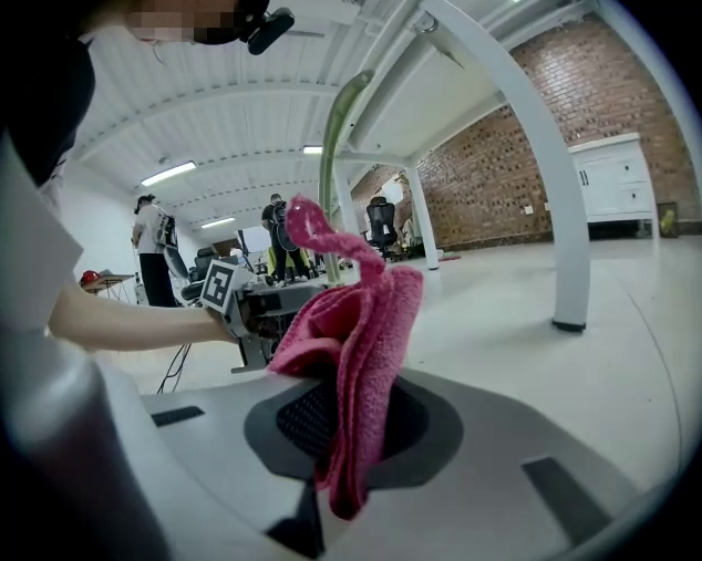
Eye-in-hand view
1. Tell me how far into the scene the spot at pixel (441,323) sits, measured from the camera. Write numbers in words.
One foot
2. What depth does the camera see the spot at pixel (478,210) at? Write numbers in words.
Six feet
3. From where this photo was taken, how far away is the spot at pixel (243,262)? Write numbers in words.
Sixteen feet
